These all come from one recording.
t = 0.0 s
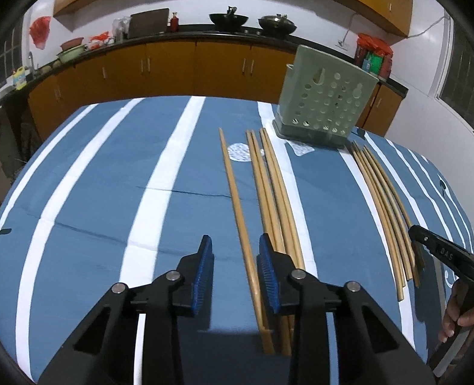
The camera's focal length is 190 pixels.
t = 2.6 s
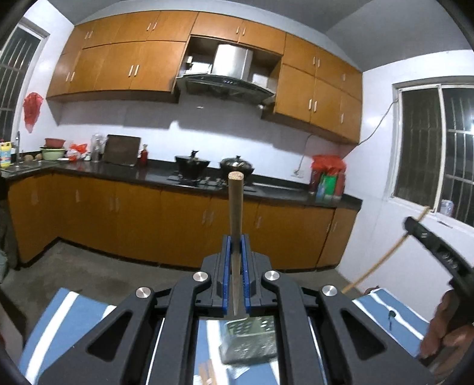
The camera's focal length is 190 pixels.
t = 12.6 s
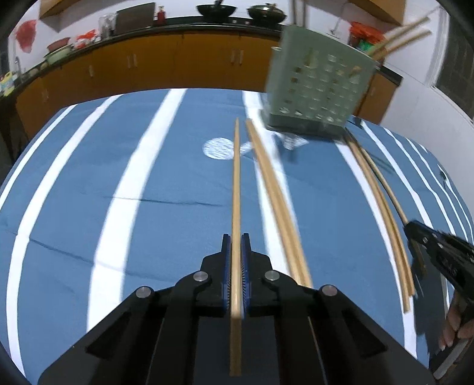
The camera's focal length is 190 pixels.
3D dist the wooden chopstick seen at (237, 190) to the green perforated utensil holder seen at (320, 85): 0.165 m.
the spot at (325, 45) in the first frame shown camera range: 1.280 m.
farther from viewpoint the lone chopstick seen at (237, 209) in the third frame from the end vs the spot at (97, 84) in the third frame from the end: The spot at (97, 84) in the third frame from the end.
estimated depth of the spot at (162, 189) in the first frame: 0.175 m.
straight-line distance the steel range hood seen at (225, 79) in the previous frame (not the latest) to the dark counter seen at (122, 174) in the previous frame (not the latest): 1.119 m.
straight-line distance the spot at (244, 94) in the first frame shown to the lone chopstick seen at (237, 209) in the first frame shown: 1.339 m.
